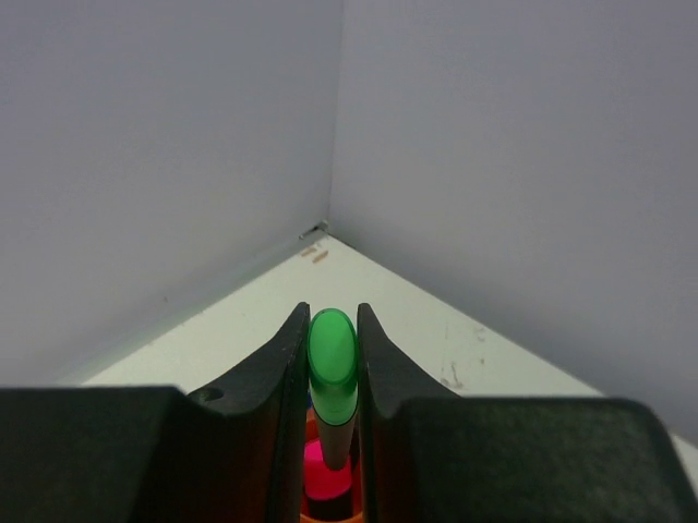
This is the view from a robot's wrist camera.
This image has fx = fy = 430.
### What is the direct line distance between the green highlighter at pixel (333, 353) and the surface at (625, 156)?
Around 371 mm

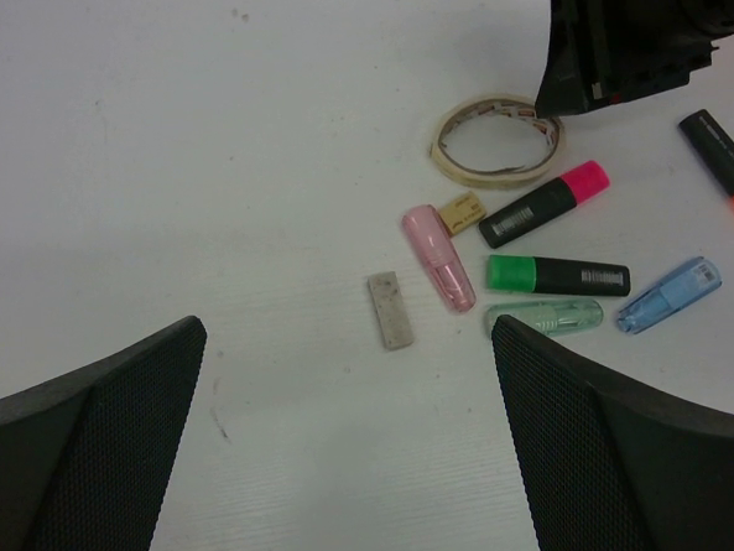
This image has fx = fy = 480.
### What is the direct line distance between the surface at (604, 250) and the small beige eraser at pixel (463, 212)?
Around 114 mm

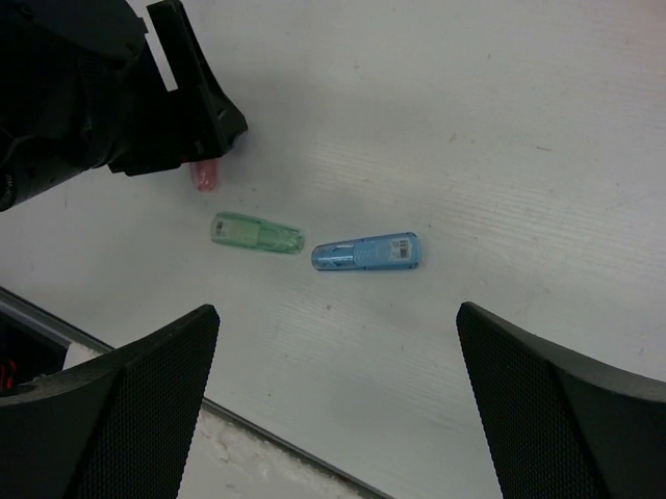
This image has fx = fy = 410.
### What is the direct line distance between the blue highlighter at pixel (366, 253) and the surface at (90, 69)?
Around 201 mm

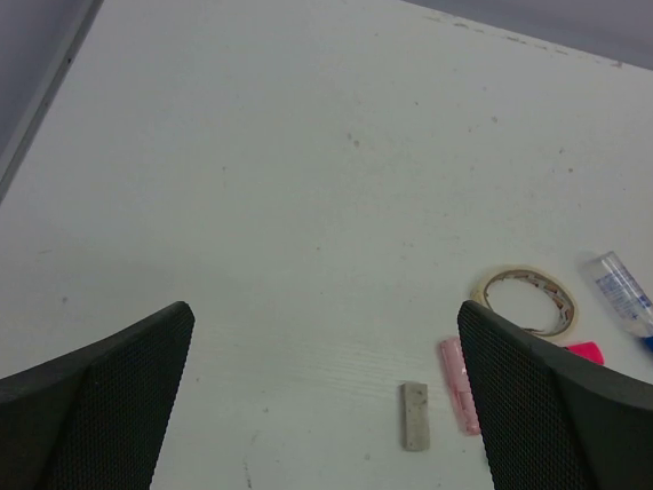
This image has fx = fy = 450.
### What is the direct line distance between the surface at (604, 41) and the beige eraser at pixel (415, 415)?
Around 600 mm

